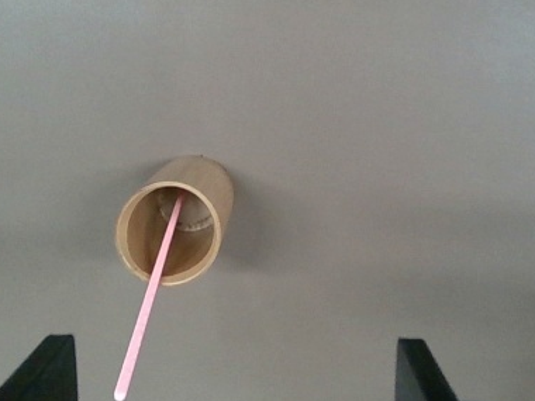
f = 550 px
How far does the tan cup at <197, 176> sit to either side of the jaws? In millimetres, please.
About 53 millimetres to the left, I think.

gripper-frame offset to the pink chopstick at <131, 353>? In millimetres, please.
The gripper should go 86 millimetres to the left, 99 millimetres down and 191 millimetres forward.

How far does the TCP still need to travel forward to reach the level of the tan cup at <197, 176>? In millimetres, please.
About 291 millimetres along the axis.

